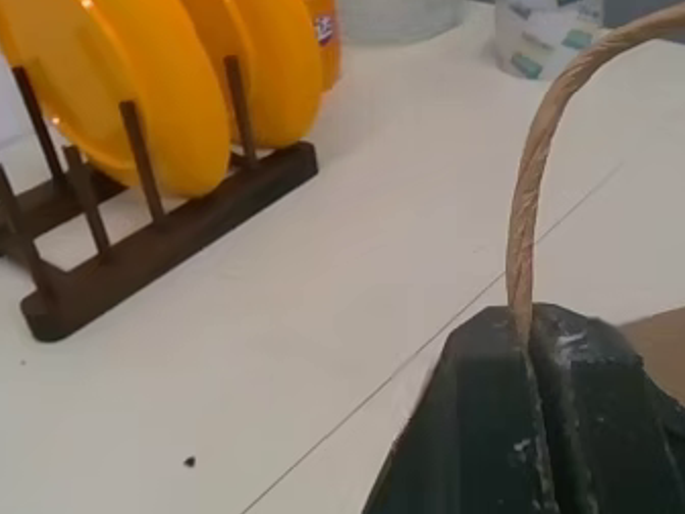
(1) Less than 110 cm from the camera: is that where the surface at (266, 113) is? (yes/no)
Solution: yes
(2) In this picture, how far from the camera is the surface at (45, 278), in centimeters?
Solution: about 40.9 cm
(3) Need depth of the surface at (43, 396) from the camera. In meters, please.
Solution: about 0.377 m
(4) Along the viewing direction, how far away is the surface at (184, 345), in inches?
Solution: about 15.5 in
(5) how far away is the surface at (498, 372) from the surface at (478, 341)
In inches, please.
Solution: about 0.3 in
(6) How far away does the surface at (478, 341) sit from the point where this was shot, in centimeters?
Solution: about 8.2 cm
